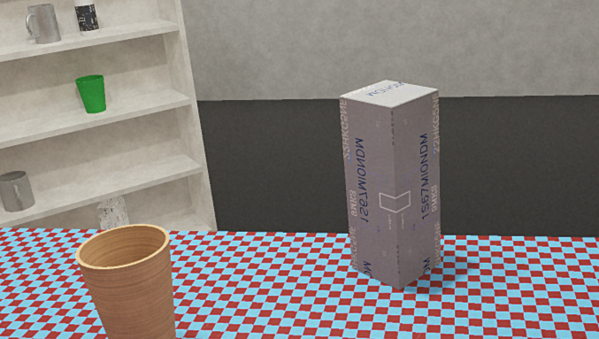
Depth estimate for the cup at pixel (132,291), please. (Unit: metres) 0.55
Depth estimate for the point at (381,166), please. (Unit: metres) 0.62
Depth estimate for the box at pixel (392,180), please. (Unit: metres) 0.61
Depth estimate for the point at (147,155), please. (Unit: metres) 2.27
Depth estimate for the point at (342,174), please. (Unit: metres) 2.66
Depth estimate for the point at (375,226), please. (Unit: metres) 0.65
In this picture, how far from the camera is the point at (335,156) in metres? 2.86
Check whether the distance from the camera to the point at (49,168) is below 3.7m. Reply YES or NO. YES
